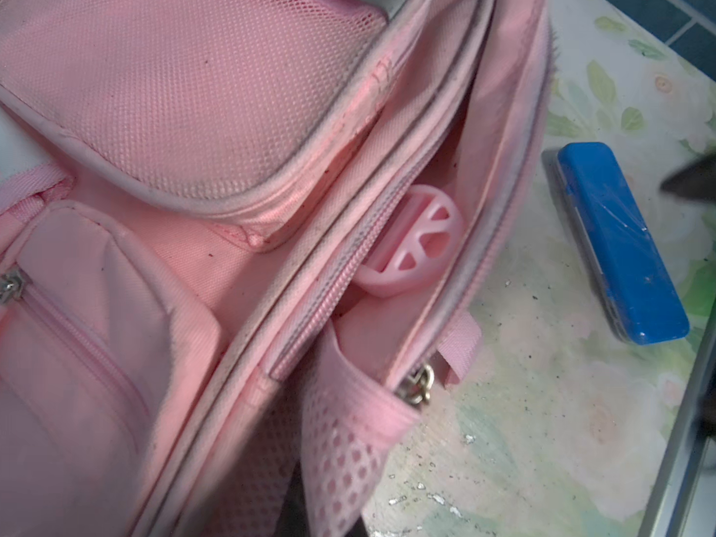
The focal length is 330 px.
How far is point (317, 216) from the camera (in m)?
0.092
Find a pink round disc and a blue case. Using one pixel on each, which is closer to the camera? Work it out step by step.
Pink round disc: pixel (413, 240), depth ≈ 8.3 cm
Blue case: pixel (621, 240), depth ≈ 25.4 cm
Depths: 8.3 < 25.4
Answer: pink round disc
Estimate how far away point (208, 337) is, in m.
0.095
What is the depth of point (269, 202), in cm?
9.7
